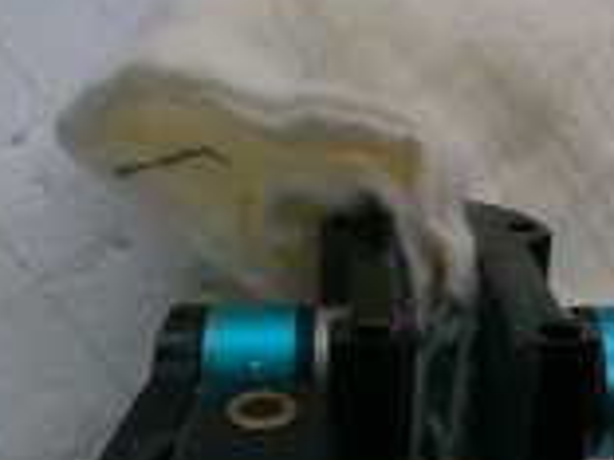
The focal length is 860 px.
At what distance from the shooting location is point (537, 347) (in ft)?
0.247

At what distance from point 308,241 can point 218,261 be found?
12mm

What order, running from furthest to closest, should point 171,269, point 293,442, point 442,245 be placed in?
point 171,269, point 442,245, point 293,442

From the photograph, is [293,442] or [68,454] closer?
[293,442]

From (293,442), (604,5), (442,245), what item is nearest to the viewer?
(293,442)

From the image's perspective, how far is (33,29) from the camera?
15.0 cm

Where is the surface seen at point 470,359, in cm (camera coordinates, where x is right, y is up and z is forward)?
(1.8, -1.4, 9.2)

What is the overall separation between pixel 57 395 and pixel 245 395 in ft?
0.171

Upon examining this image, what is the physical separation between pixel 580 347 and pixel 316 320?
1.00 inches

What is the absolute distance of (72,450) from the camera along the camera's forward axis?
11.2 cm

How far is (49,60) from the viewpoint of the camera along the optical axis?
14.7 cm

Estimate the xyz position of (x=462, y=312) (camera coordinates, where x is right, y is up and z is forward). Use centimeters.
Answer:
(1.7, -0.9, 9.3)

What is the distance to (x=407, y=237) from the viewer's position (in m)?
0.097

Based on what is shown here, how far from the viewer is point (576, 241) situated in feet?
0.385

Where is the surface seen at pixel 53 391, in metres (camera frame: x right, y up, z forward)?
(-0.034, -0.022, 0.116)

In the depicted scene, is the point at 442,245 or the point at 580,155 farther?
the point at 580,155

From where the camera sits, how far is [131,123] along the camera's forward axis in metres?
0.101

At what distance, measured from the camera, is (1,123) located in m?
0.138

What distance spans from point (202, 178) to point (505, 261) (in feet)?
0.122

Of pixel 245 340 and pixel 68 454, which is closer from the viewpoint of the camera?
pixel 245 340

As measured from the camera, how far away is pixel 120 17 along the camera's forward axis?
155 millimetres

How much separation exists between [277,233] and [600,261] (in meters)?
0.047

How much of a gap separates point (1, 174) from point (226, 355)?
0.067m
